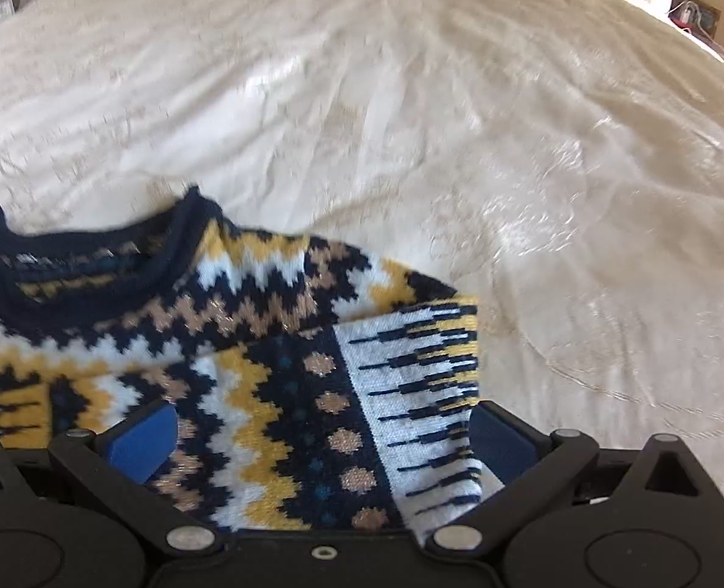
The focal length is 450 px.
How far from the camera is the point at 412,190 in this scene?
27.0 cm

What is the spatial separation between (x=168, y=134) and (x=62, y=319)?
0.168m

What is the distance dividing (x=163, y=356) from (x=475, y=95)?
33.8 cm

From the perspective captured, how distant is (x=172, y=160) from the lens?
286mm

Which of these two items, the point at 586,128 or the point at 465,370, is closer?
the point at 465,370

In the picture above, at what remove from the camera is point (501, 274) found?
223mm

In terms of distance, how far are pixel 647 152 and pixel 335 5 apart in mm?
491

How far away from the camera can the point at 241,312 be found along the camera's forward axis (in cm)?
21.0

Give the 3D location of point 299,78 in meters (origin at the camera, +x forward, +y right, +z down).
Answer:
(0.378, -0.054, -0.196)

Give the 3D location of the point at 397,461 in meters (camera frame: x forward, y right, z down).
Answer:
(0.169, 0.015, 0.065)

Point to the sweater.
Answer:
(213, 352)

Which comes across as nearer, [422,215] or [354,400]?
[354,400]

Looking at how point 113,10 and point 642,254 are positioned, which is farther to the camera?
point 113,10

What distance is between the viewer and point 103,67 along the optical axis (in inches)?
16.68

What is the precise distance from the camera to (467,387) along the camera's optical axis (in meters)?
0.183

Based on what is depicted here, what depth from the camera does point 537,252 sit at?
23.3 centimetres

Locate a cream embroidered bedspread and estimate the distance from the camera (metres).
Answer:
(443, 115), 0.344 metres

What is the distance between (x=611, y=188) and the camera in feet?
0.896

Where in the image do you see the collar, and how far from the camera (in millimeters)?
(90, 266), 222 millimeters

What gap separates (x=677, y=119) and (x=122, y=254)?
466 millimetres
